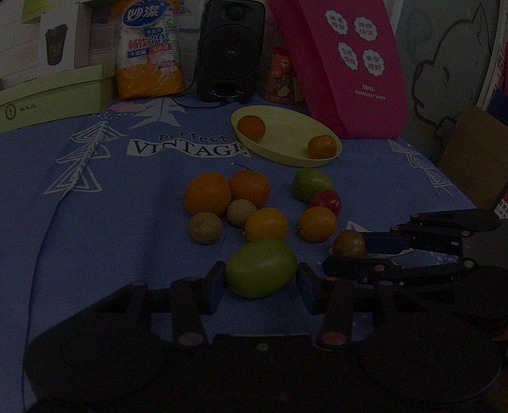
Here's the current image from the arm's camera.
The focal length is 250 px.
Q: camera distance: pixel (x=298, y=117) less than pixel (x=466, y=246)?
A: No
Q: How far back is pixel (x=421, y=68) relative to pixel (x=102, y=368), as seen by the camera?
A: Roughly 23.9 inches farther from the camera.
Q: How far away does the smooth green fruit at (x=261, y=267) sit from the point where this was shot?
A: Depth: 5.3 inches.
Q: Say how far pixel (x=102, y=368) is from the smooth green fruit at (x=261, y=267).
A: 4.0 inches or so.
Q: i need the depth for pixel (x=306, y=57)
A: I'd say 16.2 inches.
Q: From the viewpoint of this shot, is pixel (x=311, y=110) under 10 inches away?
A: No
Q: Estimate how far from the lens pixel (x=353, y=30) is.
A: Roughly 17.2 inches.
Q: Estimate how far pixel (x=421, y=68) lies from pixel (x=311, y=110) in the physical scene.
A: Approximately 25.5 inches.
